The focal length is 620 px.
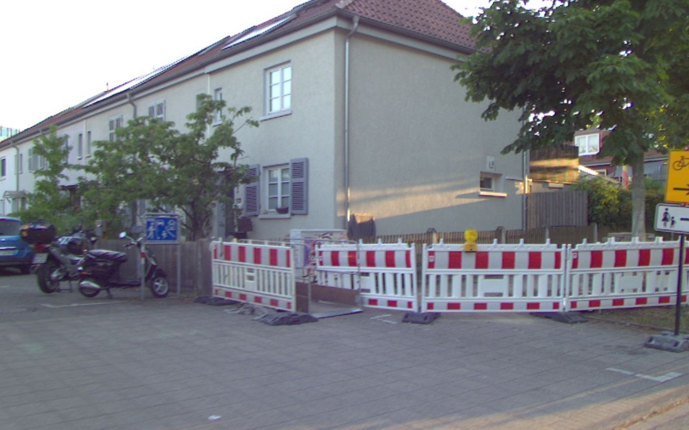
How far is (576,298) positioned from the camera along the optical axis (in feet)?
31.4

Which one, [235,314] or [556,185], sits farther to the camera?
[556,185]

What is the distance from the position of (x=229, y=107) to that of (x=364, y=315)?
8.02 meters

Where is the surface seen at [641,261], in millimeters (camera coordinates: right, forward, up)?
(4442, 9760, -682)

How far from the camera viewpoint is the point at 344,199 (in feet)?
49.2

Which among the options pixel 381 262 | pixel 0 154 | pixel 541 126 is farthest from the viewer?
pixel 0 154

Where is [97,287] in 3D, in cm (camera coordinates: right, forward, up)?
(-448, 1093, -126)

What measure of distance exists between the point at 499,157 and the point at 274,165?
23.0 feet

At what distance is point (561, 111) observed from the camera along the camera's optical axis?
35.1ft

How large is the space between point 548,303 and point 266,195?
9.28m

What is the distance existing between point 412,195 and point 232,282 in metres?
7.63

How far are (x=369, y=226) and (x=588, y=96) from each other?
24.5ft

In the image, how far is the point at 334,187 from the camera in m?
14.9

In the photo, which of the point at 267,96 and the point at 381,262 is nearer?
the point at 381,262

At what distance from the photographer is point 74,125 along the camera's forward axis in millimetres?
27857

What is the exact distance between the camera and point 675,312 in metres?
9.62

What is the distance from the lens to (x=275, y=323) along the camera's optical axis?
28.1ft

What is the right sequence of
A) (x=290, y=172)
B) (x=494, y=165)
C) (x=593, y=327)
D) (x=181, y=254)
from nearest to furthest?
(x=593, y=327) → (x=181, y=254) → (x=290, y=172) → (x=494, y=165)

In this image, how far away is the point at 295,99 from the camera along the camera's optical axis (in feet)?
52.2

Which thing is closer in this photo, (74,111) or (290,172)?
(290,172)

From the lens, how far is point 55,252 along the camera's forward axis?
1158 centimetres

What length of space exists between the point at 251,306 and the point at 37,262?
4.73m

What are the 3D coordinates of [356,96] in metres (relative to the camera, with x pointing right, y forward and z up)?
(0.27, 15.29, 2.78)
